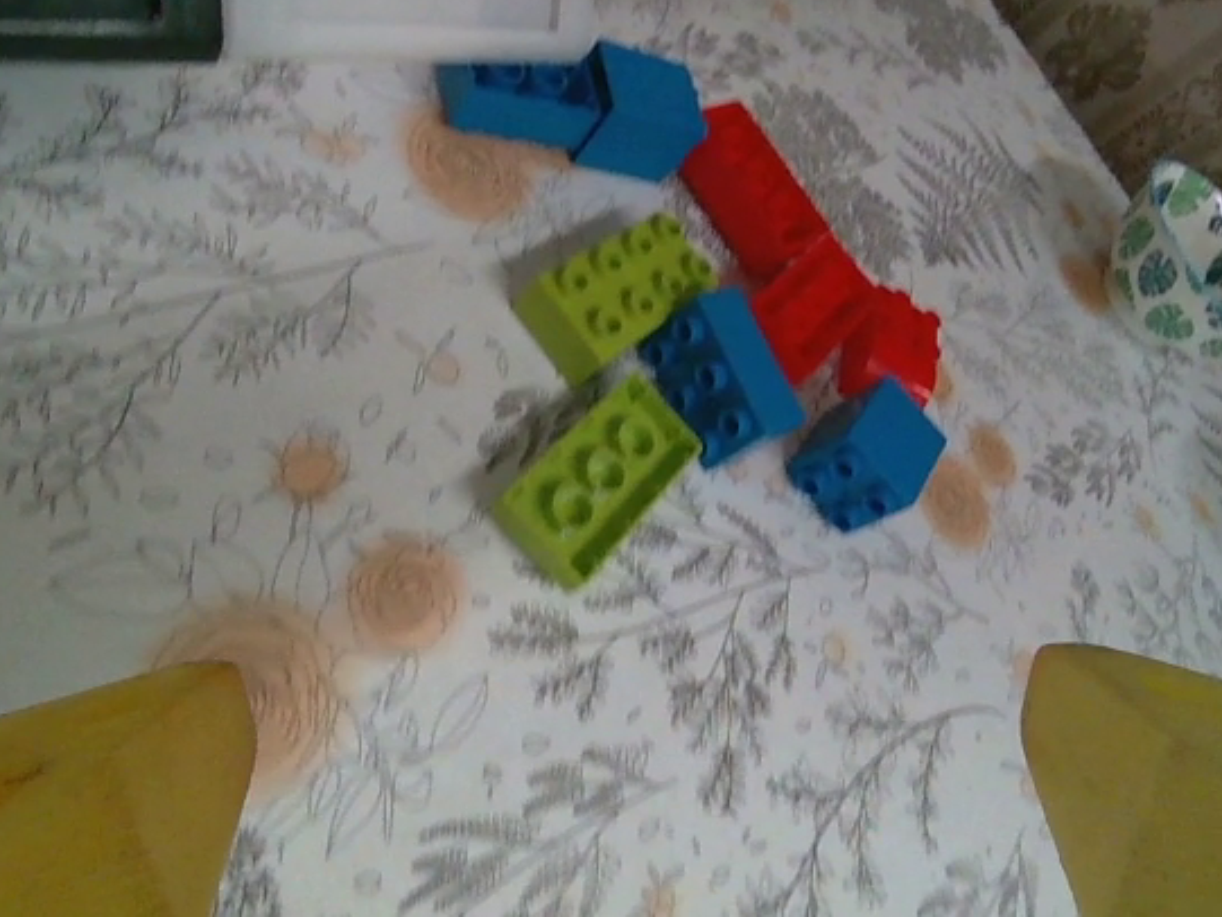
Can I get the width of the lime green brick at pixel (599, 477) in centimeters? Tell me briefly.
Answer: Around 3 centimetres across.
Grasp planning: width of the blue lego at pixel (710, 357) in centimeters? Tell me briefly.
Answer: Somewhere near 4 centimetres.
Tell me how far into the scene the blue lego at pixel (710, 357) sits, measured from the camera. In centimeters, please. Tell me briefly.
Answer: Estimated at 27 centimetres.
Report the point-to-point distance between the blue brick at pixel (653, 125) and the lime green brick at pixel (599, 477). In centimeters, please. Answer in a sentence.
Answer: It comes to 13 centimetres.
